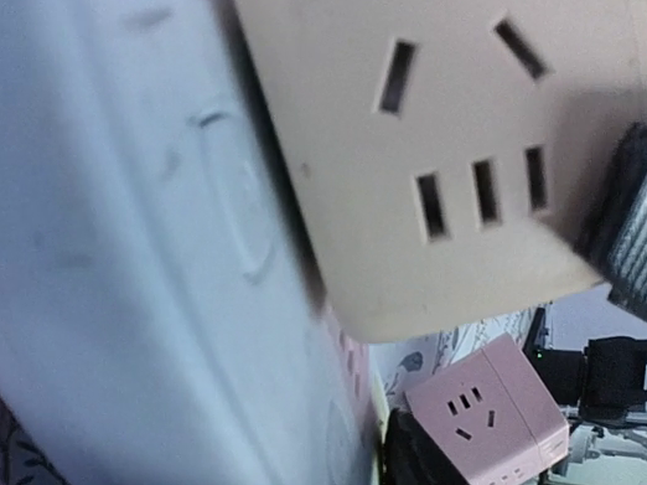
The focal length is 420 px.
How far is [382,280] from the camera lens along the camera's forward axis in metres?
0.054

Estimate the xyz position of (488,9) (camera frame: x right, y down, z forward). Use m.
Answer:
(0.018, -0.024, 0.037)

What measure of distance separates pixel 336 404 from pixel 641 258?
2.08 inches

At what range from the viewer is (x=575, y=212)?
4.4cm

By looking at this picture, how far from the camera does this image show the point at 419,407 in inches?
7.28

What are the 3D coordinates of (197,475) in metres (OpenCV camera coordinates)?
(-0.014, 0.028, 0.043)

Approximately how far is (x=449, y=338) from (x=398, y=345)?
0.067 m

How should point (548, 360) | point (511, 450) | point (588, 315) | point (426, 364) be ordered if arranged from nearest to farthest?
point (511, 450)
point (426, 364)
point (548, 360)
point (588, 315)

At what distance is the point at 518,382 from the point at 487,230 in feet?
0.512

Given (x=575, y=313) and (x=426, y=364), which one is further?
(x=575, y=313)

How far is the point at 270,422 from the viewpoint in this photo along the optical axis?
5.0cm

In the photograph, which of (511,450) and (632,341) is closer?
(511,450)

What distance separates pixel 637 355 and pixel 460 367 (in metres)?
0.302

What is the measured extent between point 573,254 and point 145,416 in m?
0.053

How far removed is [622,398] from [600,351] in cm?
5.8

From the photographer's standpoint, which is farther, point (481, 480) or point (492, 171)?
point (481, 480)

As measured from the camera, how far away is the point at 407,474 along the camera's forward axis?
0.259 feet

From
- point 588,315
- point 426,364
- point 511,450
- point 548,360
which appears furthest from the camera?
point 588,315

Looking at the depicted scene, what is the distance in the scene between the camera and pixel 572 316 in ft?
2.006

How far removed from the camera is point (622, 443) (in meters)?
0.974

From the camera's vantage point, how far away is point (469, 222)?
0.156 feet

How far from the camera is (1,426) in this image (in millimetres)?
64

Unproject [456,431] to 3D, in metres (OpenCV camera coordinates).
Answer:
(0.060, 0.083, 0.169)
